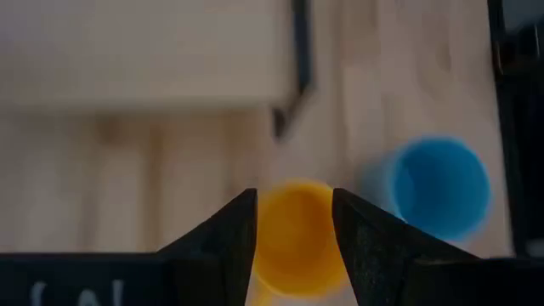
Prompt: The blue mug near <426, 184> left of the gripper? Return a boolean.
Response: False

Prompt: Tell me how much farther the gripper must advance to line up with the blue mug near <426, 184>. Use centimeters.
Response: 18.2 centimeters

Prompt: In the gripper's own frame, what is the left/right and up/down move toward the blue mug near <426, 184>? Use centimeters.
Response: Right by 16.0 centimeters and down by 7.9 centimeters

